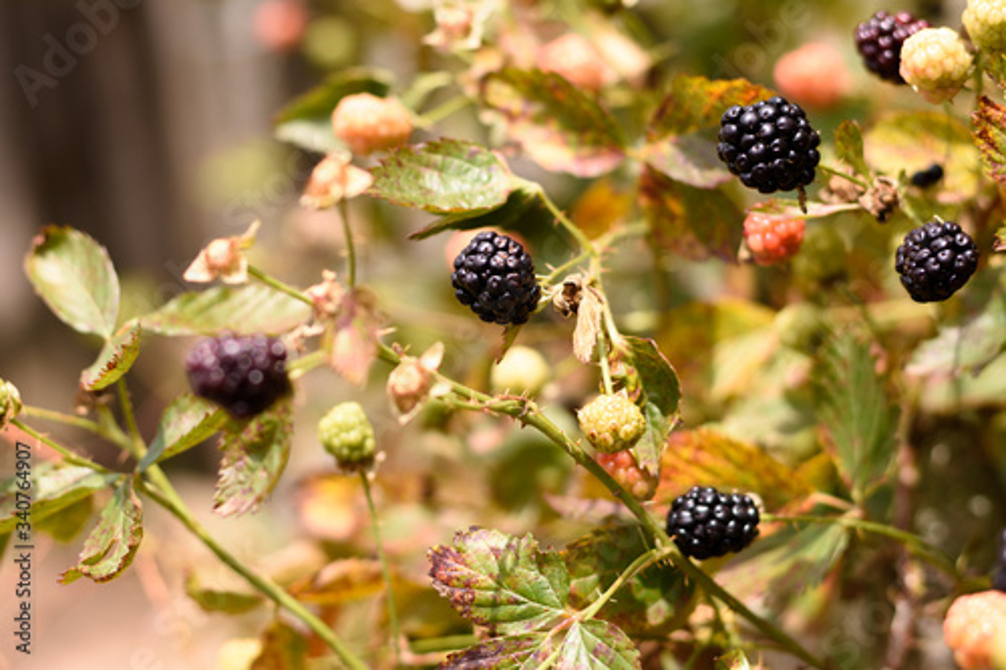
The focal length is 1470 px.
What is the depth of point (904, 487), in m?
0.337
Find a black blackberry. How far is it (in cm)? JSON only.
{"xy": [240, 373], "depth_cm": 27.0}
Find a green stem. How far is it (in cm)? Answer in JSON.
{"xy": [886, 532], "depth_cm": 28.0}
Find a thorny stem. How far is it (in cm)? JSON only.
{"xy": [624, 495], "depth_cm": 25.9}
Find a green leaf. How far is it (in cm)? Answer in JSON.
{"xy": [228, 312], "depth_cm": 30.0}
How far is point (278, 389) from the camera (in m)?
0.276
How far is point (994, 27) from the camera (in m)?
0.256
